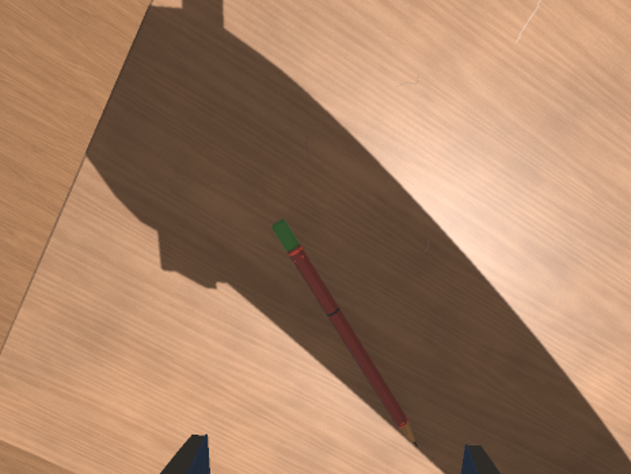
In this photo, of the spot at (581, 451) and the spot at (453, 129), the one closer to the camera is the spot at (453, 129).
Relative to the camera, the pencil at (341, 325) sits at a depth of 218 mm.
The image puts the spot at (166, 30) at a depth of 198 mm.
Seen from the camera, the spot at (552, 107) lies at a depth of 194 mm.
